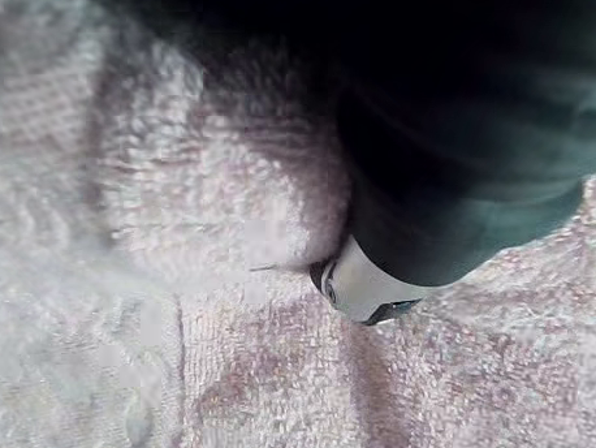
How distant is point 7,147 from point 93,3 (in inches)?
1.88

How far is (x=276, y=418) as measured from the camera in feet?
0.41

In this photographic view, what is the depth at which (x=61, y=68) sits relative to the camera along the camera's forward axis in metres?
0.09

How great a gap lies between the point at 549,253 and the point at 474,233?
3.2cm

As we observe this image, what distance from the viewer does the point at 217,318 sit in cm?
11.0

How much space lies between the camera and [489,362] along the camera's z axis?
0.11m

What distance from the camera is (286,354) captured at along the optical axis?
4.93 inches

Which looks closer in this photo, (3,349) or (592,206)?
(592,206)

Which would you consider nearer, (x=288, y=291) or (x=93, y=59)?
(x=93, y=59)

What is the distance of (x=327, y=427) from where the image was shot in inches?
4.94

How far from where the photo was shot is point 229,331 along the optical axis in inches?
4.57

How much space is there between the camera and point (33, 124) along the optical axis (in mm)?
100

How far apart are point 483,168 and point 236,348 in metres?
0.09

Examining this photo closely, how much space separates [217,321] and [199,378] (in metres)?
0.02

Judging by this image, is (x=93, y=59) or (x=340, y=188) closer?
(x=340, y=188)

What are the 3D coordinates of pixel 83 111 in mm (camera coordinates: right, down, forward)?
(-48, -25, 95)

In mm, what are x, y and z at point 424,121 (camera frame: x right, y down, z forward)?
(21, -17, 65)

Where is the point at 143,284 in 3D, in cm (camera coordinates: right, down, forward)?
(-3.4, 1.4, 9.1)

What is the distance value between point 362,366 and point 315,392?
1.7 cm

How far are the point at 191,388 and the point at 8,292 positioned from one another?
5.8cm

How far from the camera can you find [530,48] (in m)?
0.05

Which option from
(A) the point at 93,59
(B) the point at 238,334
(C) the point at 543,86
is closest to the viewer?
(C) the point at 543,86

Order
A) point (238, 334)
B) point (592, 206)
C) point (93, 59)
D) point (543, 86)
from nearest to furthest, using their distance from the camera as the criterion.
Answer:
point (543, 86)
point (592, 206)
point (93, 59)
point (238, 334)
